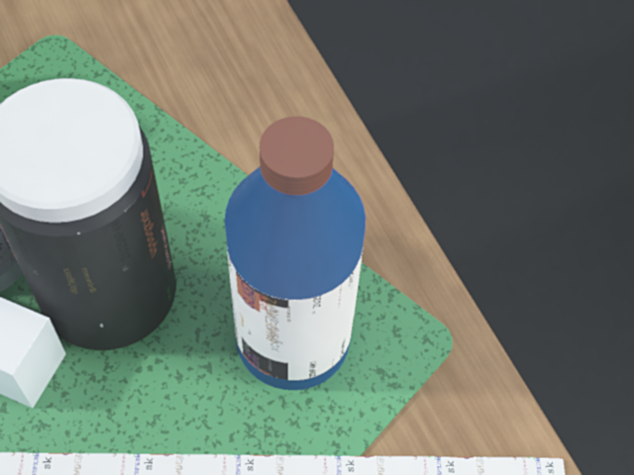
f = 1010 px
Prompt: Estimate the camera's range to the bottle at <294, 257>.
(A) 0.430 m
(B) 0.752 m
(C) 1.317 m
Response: (A) 0.430 m

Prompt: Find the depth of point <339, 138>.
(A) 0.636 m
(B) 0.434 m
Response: (A) 0.636 m

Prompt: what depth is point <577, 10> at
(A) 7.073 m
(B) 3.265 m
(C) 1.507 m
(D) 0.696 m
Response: (C) 1.507 m

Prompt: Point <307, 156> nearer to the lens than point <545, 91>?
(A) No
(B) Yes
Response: (B) Yes

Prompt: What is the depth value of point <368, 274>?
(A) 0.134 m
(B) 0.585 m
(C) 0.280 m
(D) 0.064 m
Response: (B) 0.585 m

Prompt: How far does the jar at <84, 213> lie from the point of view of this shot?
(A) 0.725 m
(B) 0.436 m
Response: (B) 0.436 m

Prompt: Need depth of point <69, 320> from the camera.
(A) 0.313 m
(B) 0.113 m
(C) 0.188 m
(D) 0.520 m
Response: (D) 0.520 m

